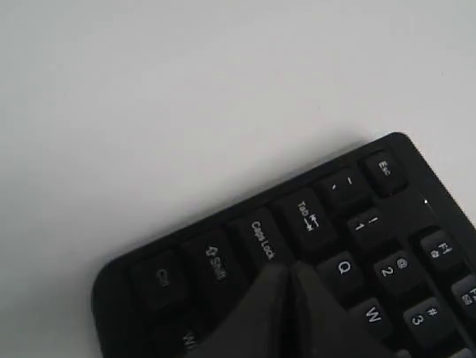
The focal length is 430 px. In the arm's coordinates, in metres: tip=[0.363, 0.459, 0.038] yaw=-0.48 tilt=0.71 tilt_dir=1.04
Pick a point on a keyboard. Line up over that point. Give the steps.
Keyboard: at (392, 245)
Where the gripper would land: (277, 329)
Gap right in the picture ~ 0.041 m
Gap up in the picture ~ 0.029 m
Picture right, in the arm's axes = (cos(yaw), sin(yaw)) = (cos(-0.48), sin(-0.48)) = (0.887, -0.462)
Picture up, in the arm's axes = (-sin(yaw), cos(yaw)) = (0.462, 0.887)
Move = gap right * picture right + gap up * picture up = 0.041 * (0.887, -0.462) + 0.029 * (0.462, 0.887) = (0.050, 0.007) m
New position = tip + move = (0.363, 0.459) + (0.050, 0.007) = (0.413, 0.466) m
Length of the move = sqrt(0.050**2 + 0.007**2) = 0.050 m
Lined up before moving (within 0.02 m)? 0.050 >= 0.02, so no
